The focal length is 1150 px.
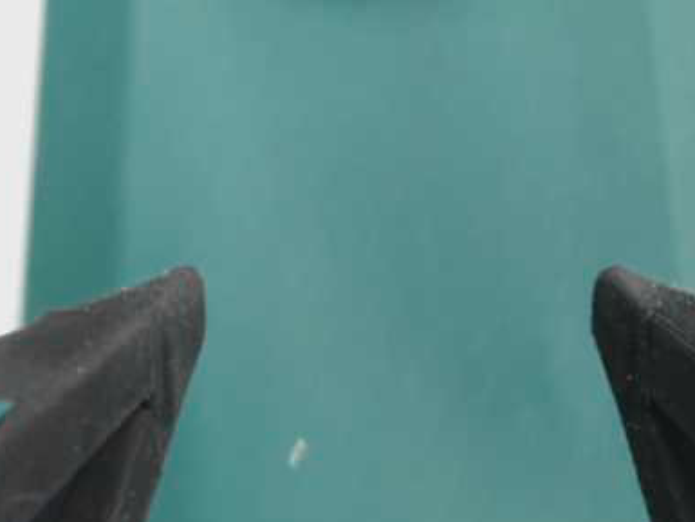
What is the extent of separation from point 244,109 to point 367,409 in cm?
8.0

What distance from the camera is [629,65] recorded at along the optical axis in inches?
11.16

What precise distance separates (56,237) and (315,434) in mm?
77

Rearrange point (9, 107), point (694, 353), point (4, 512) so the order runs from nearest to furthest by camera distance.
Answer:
point (4, 512) → point (694, 353) → point (9, 107)

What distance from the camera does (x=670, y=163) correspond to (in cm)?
27.5

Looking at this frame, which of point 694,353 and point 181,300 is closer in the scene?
point 694,353

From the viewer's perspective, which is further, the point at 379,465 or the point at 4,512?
the point at 379,465

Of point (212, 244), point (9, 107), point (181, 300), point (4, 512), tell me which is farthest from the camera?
point (212, 244)

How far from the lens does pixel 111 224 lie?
10.72 inches

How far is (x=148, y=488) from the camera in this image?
0.468 feet

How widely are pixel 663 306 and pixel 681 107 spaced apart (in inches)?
6.05

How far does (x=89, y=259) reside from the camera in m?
0.270

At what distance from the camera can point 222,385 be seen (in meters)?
0.260

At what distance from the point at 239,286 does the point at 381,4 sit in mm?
81

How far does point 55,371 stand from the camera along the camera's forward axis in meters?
0.116

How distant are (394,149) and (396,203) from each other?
0.014m

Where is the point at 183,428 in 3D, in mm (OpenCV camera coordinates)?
(-37, 37, 257)

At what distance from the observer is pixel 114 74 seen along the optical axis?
28.4 centimetres

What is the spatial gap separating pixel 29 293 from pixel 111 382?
15.0 cm

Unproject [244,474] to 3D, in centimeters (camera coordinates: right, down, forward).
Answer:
(-2.3, 4.7, 25.4)

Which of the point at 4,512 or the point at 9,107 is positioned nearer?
the point at 4,512

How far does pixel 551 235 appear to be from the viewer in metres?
0.270

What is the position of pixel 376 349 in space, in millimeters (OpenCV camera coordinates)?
(7, 20, 262)
